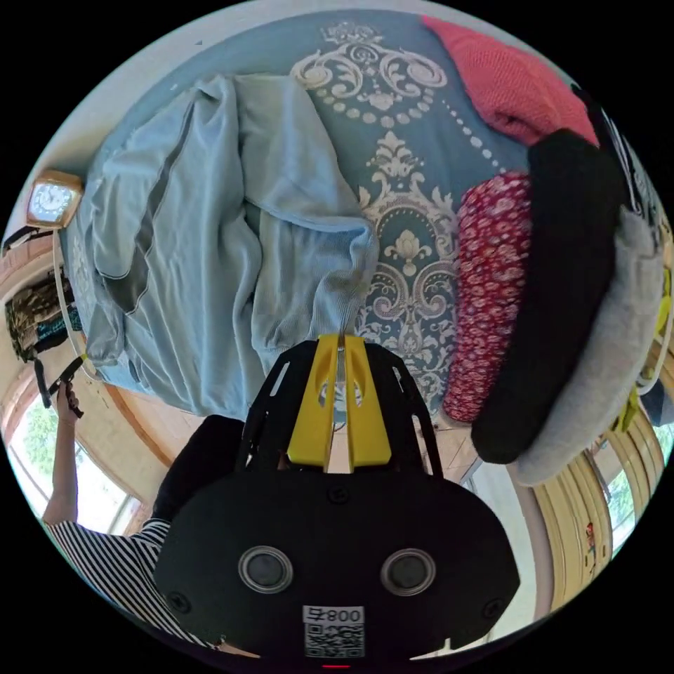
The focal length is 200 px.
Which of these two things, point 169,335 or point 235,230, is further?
point 169,335

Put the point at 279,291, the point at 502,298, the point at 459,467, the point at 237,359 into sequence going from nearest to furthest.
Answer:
1. the point at 502,298
2. the point at 279,291
3. the point at 237,359
4. the point at 459,467

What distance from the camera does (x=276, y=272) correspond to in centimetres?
28.0

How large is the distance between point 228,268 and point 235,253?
3.2 centimetres

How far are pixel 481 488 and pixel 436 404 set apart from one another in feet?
6.593

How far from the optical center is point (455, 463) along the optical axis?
1592mm

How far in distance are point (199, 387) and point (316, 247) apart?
0.455 meters

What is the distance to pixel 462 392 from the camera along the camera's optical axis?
0.917 ft

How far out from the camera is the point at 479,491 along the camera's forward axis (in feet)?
4.300

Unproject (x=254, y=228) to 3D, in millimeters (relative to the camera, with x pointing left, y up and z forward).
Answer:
(139, 184, 270)

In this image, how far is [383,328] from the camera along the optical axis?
31.8 cm

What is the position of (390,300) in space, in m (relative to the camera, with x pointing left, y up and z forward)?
(-0.078, 0.066, 0.297)

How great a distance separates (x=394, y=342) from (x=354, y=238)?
0.178 metres

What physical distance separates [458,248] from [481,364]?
0.173 m

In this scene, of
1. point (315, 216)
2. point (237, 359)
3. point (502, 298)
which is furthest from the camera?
point (237, 359)

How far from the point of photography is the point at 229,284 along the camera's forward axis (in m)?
0.308

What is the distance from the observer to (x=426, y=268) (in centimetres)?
26.7

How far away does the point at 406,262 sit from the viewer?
0.268 meters

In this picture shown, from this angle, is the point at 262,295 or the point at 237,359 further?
the point at 237,359

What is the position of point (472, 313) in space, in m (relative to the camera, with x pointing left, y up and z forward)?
(-0.171, 0.037, 0.217)

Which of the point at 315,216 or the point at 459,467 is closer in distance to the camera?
the point at 315,216

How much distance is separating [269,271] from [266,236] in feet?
0.179

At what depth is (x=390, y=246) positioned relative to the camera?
0.261m
